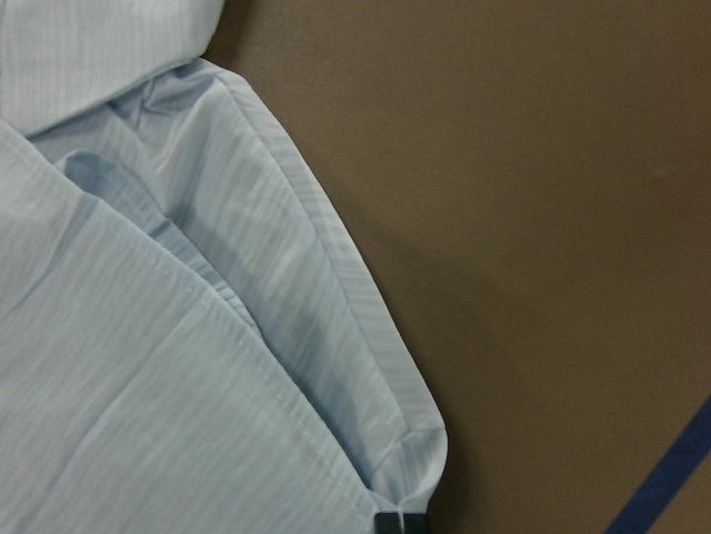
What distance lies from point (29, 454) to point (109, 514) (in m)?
0.041

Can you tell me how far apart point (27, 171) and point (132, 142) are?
4.7cm

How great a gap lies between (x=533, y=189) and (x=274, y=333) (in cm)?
10.6

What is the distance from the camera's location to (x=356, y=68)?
0.636 feet

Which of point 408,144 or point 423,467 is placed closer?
point 423,467

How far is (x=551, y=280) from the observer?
0.581 ft

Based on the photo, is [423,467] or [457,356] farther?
[457,356]

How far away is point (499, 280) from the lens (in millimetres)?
180

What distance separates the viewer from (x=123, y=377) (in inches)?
7.47

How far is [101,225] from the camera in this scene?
0.196 metres

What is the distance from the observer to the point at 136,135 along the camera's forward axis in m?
0.203

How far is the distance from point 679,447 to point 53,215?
0.783ft

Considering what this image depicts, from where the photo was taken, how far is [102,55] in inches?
8.16

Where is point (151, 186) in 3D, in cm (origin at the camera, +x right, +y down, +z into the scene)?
(-8.0, -3.1, 19.9)

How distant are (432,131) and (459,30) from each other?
1.52 inches

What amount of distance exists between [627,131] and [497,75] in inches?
1.92

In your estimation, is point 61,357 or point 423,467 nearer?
point 423,467

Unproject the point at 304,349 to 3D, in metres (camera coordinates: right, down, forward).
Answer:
(-0.019, 0.031, 0.187)

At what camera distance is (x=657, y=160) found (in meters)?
0.174

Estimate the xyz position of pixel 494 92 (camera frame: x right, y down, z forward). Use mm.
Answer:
(50, -62, 185)

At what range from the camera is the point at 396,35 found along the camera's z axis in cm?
19.2
